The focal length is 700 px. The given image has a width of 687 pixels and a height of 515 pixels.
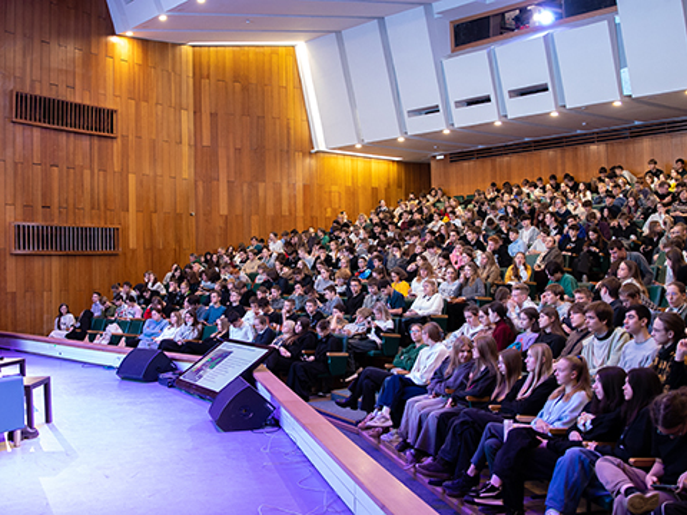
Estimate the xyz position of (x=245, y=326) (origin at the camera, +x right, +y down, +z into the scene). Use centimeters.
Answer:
(-105, 74, 744)

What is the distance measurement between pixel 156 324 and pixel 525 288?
502 cm

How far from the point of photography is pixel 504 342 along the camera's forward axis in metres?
5.35

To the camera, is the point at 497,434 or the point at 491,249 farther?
the point at 491,249

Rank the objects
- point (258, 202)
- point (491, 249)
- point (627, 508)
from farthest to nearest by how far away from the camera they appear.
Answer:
point (258, 202), point (491, 249), point (627, 508)

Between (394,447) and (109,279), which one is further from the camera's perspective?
(109,279)

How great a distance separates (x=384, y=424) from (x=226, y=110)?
34.6 ft

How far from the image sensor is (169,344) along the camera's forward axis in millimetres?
7980

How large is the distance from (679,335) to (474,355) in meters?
1.25

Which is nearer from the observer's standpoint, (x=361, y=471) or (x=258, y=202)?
(x=361, y=471)

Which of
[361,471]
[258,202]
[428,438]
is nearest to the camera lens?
[361,471]

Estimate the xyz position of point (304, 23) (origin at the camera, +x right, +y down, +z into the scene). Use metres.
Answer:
(-0.72, -4.26, 12.71)

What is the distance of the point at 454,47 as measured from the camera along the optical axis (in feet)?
41.3

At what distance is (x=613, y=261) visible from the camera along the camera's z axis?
20.8 feet

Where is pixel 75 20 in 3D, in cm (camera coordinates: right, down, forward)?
(-456, -402, 1173)

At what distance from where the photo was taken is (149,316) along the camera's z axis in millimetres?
9949

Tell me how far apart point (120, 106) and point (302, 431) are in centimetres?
958

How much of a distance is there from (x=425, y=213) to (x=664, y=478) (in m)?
10.6

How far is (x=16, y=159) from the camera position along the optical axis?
35.8ft

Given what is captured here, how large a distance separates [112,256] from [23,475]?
28.5 ft

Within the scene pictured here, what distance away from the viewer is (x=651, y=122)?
13470 mm

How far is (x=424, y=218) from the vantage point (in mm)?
13249

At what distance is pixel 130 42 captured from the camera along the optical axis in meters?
12.5
